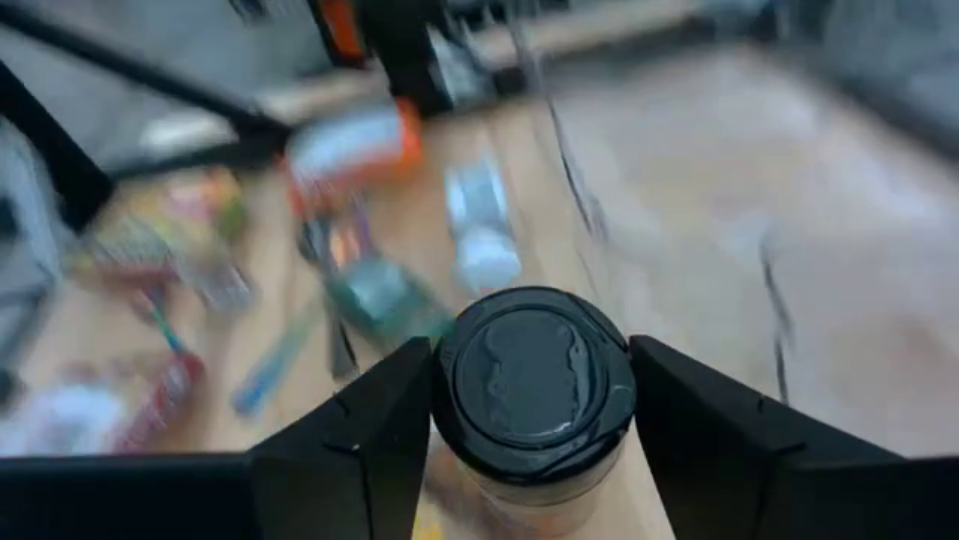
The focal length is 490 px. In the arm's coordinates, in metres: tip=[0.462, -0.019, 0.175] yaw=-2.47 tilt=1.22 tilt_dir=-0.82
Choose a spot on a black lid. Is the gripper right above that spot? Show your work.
Black lid: at (532, 377)
Where the gripper would land: (528, 355)
Gap right in the picture ~ 0.000 m
Gap up in the picture ~ -0.008 m
Picture right, in the arm's axes = (cos(yaw), sin(yaw)) = (cos(-2.47), sin(-2.47)) = (-0.783, -0.622)
Picture up, in the arm's axes = (-sin(yaw), cos(yaw)) = (0.622, -0.783)
Move = gap right * picture right + gap up * picture up = 0.000 * (-0.783, -0.622) + (-0.008) * (0.622, -0.783) = (-0.005, 0.006) m
Target = tip + move = (0.462, -0.019) + (-0.005, 0.006) = (0.457, -0.013) m
Distance to move = sqrt((-0.005)**2 + 0.006**2) = 0.008 m
Lined up (within 0.02 m)? 0.008 < 0.02, so yes
